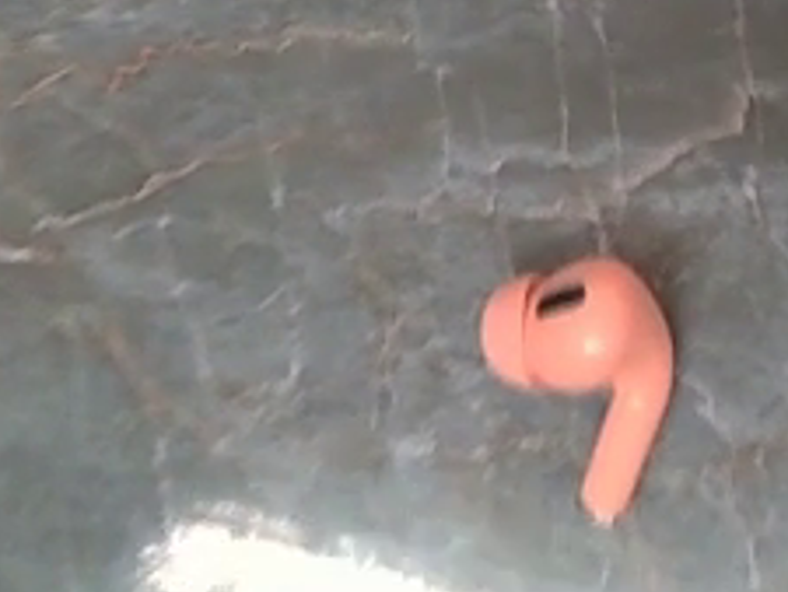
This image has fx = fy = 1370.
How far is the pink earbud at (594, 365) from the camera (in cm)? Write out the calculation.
Real size ≈ 2.4 cm
Opposite edges: (536, 279), (650, 447)
Size in the image = √((650 − 536)² + (447 − 279)²) = 203 px
Depth = focal length × real size ÷ size in the image = 1370 × 2.4 ÷ 203 = 16.2 cm
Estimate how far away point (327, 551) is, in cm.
17.9
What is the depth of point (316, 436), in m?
0.18
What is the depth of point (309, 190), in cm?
17.2
